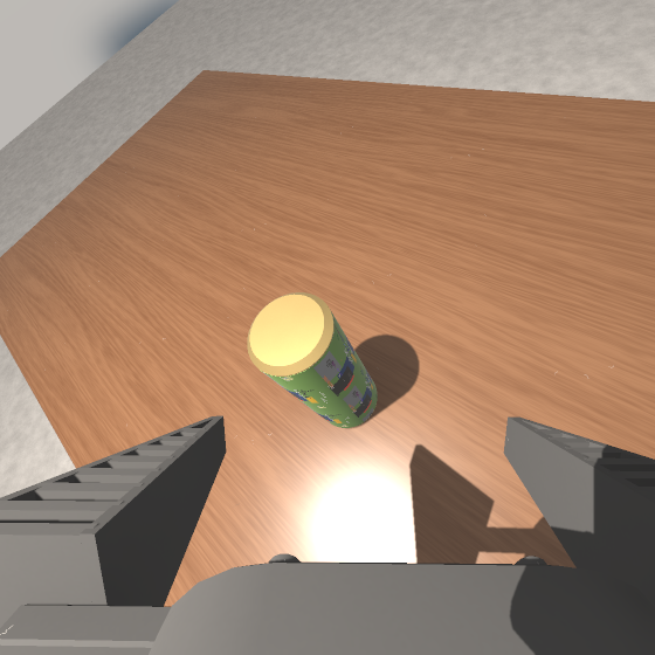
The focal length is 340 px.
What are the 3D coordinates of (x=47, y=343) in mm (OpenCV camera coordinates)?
(-391, 22, 478)

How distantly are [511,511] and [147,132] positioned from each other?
865 mm

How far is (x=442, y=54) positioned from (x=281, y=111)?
62.05 inches

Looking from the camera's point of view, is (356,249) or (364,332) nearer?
(364,332)

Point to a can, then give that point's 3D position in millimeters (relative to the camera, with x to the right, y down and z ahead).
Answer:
[312,359], at (-8, 17, 179)

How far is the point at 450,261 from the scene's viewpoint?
33.5 centimetres

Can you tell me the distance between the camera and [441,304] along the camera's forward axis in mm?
316

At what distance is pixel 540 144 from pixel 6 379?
2081mm

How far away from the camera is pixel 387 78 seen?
170.5 centimetres

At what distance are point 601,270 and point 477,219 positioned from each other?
117 millimetres

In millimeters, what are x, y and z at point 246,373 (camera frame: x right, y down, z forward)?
(-83, 47, 349)

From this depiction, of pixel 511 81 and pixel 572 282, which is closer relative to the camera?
pixel 572 282

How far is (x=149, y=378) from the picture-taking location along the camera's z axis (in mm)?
387

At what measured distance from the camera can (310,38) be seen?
221.1 cm

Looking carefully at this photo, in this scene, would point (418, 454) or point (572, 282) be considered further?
point (572, 282)

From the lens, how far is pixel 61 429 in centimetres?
39.2

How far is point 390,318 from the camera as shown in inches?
12.84

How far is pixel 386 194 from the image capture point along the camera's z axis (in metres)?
0.41
